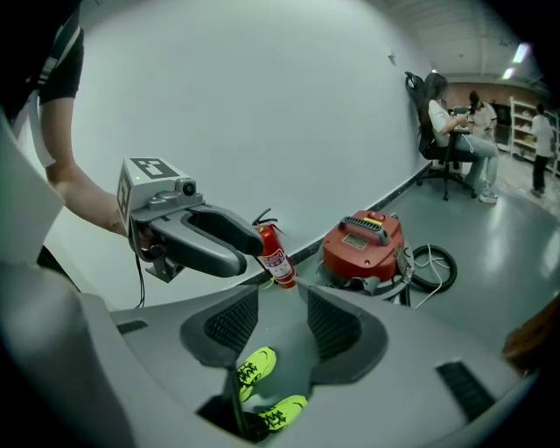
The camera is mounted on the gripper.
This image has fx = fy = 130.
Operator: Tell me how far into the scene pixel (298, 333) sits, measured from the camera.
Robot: about 50.4 centimetres
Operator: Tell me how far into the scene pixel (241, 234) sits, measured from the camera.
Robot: about 14.1 centimetres
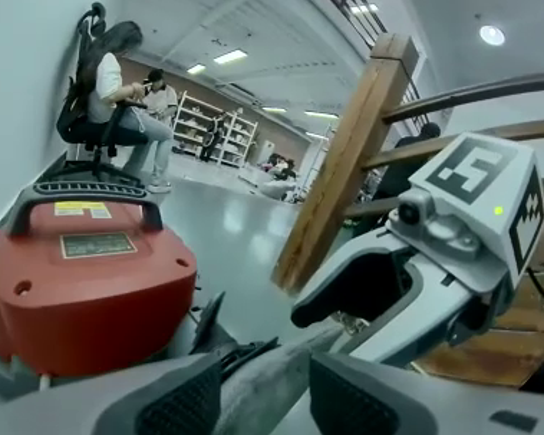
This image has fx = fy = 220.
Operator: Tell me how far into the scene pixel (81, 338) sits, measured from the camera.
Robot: about 9.3 centimetres
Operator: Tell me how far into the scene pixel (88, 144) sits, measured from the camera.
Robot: about 113.7 centimetres
